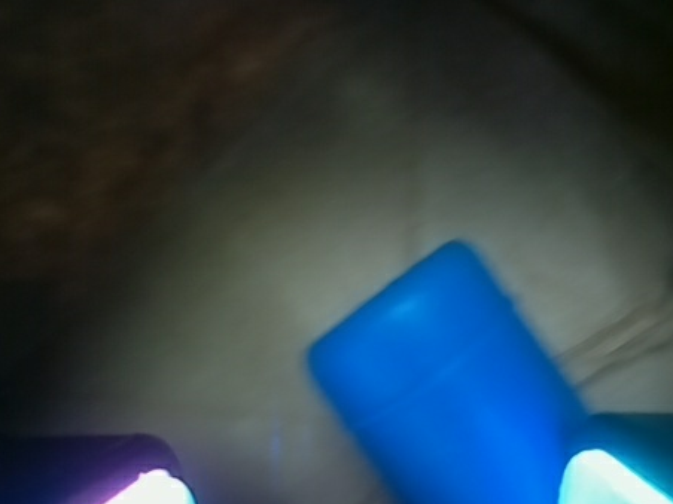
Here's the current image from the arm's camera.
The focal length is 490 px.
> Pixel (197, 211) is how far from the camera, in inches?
4.5
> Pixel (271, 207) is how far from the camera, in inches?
4.4
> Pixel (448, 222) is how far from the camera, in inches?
4.0
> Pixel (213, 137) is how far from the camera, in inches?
4.5
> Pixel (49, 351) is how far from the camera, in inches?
4.4
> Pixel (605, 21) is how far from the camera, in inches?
3.7
